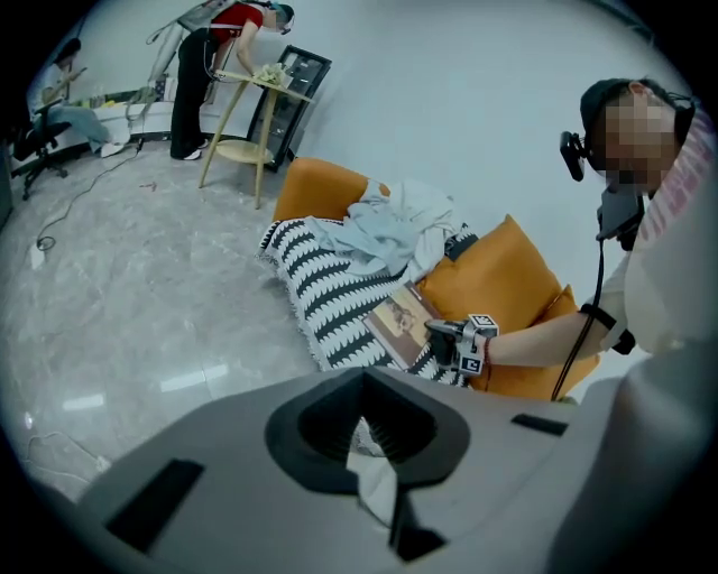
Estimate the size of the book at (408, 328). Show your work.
Actual span ≈ 17.3 cm
Endpoints: (384, 299), (426, 350)
Apparent span = √((426 − 384)² + (350 − 299)²) = 66 px
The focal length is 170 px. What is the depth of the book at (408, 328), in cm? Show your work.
Depth = focal length × actual span ÷ apparent span = 170 × 17.3 ÷ 66 = 44.6 cm
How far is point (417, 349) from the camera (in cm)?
39.6
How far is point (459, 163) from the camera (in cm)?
63.6
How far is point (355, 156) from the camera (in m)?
1.072
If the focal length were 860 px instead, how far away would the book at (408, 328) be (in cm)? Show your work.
Depth = focal length × actual span ÷ apparent span = 860 × 17.3 ÷ 66 = 225.4 cm
